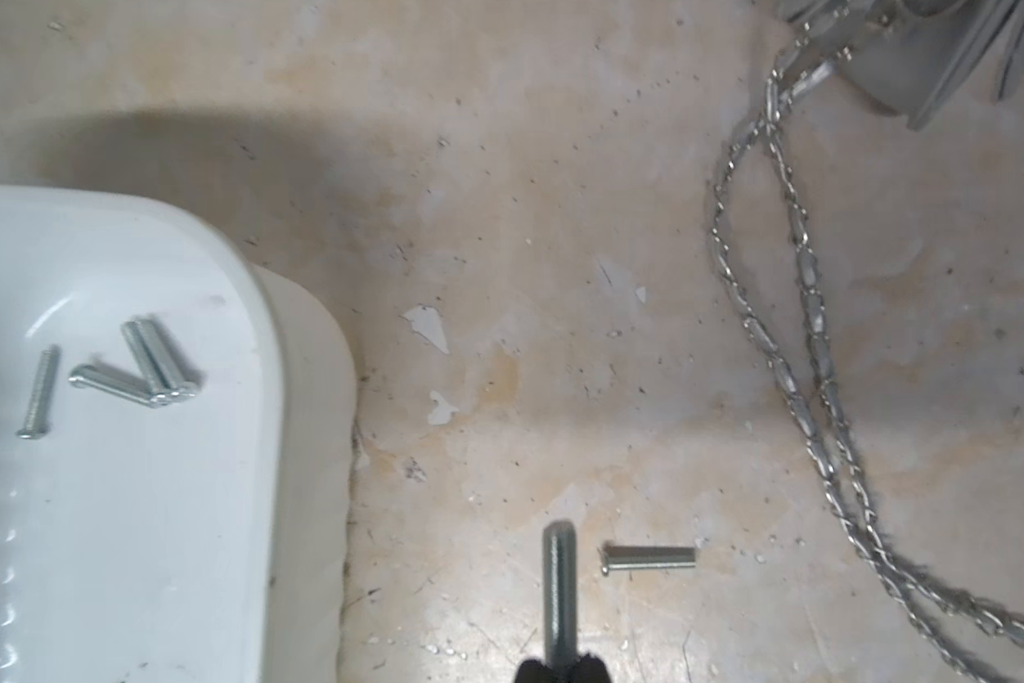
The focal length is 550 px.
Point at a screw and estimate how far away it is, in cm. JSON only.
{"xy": [36, 423], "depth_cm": 22.1}
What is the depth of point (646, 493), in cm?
19.1
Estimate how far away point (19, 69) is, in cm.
22.3
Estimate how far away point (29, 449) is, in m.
0.222
